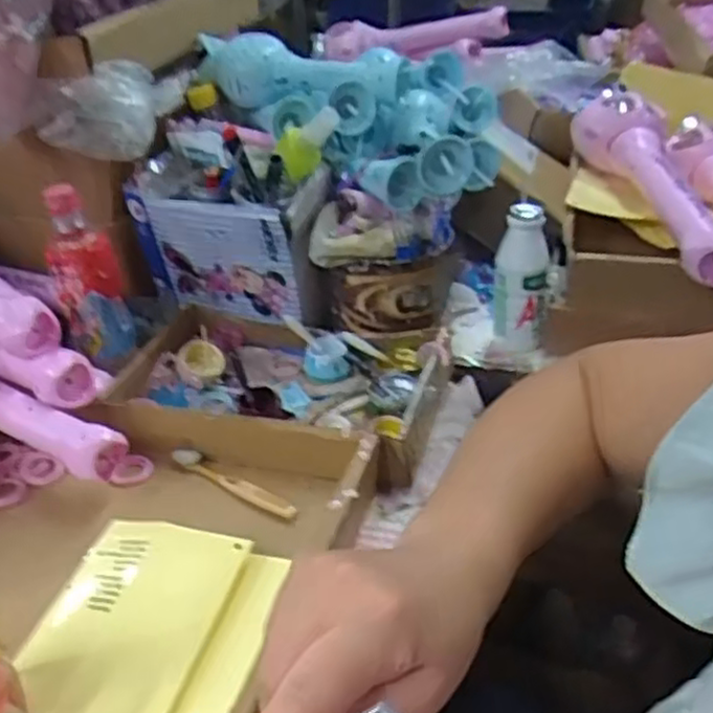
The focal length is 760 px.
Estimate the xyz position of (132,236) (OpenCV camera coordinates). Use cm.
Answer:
(-23.2, -12.3, 78.6)

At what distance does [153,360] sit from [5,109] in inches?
10.12

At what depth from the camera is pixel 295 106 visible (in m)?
0.77

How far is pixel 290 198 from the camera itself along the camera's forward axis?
70.4cm

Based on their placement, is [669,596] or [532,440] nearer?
[669,596]

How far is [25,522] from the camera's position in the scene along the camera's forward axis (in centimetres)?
60.0

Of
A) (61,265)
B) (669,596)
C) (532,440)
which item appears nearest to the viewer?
(669,596)

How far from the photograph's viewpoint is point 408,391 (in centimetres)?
71.6

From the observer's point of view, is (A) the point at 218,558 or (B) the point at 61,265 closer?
(A) the point at 218,558

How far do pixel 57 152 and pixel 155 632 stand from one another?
465 mm

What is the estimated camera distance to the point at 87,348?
725 millimetres

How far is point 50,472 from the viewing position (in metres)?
0.65

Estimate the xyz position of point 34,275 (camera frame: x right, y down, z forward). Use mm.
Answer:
(-339, -84, 789)

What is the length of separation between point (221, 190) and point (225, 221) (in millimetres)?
29

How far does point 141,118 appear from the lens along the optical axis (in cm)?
70.8

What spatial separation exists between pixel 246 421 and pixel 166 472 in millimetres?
89

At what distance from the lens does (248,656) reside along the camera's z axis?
1.551 ft

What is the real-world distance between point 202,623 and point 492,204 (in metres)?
0.61

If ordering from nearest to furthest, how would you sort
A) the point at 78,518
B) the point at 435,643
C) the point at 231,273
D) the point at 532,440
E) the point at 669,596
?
the point at 435,643, the point at 669,596, the point at 532,440, the point at 78,518, the point at 231,273

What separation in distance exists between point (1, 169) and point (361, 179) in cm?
36.4

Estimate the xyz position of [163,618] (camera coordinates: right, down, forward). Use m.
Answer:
(-0.132, 0.180, 0.502)

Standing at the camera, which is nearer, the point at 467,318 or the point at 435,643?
the point at 435,643

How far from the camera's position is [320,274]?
2.487 ft
